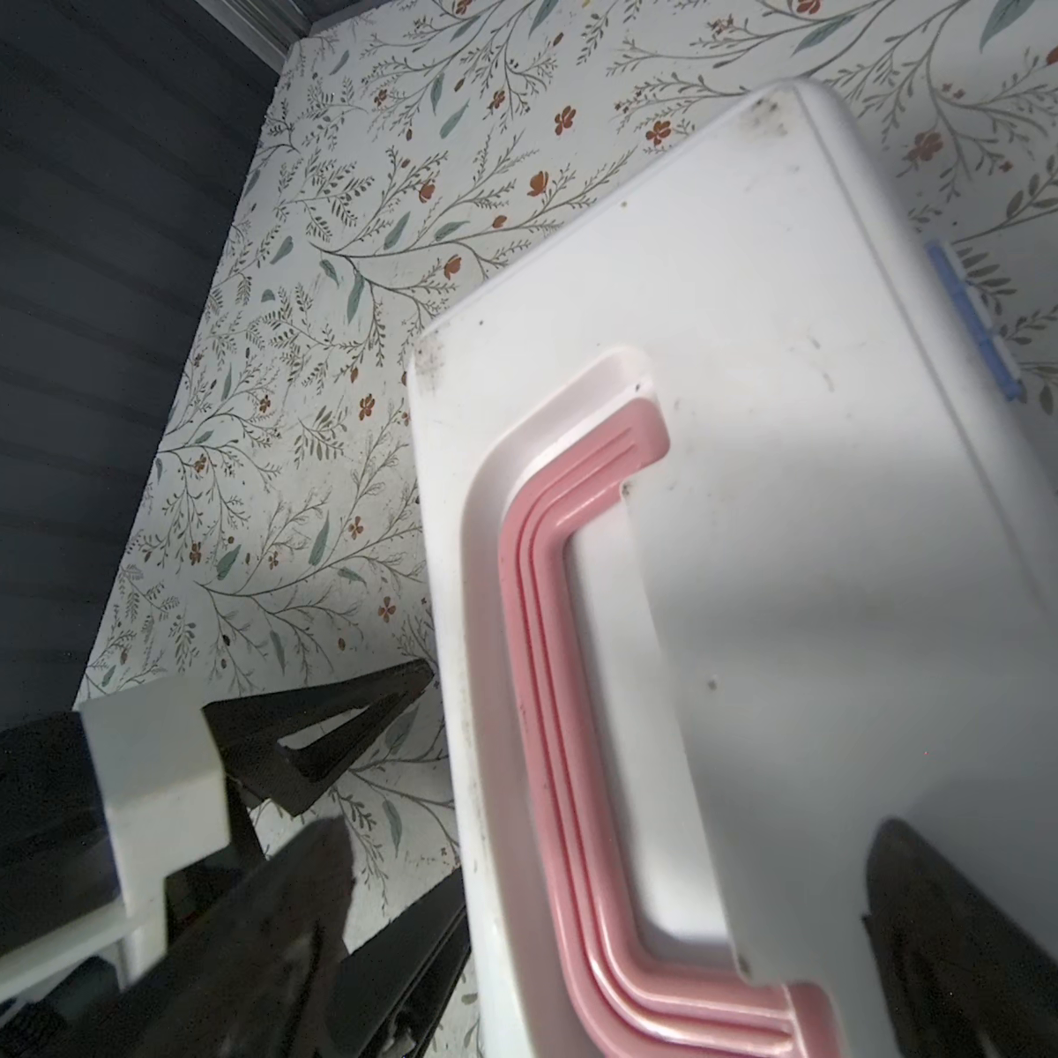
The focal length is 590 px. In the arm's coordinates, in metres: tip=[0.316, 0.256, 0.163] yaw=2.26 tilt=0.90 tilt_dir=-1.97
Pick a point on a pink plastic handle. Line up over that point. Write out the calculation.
Pink plastic handle: pixel (654, 1008)
Going straight down, the gripper lands at: (683, 823)
Gap right in the image ~ -0.006 m
Gap up in the image ~ -0.031 m
Image right, in the arm's axes = (cos(yaw), sin(yaw)) = (cos(2.26), sin(2.26)) = (-0.636, 0.772)
Image up, in the arm's axes = (-sin(yaw), cos(yaw)) = (-0.772, -0.636)
Move = gap right * image right + gap up * image up = -0.006 * (-0.636, 0.772) + (-0.031) * (-0.772, -0.636) = (0.028, 0.015) m
Goal = tip + move = (0.316, 0.256) + (0.028, 0.015) = (0.344, 0.271) m
Length of the move = sqrt(0.028**2 + 0.015**2) = 0.032 m
Lined up to begin with (within 0.02 m)? 0.032 >= 0.02, so no
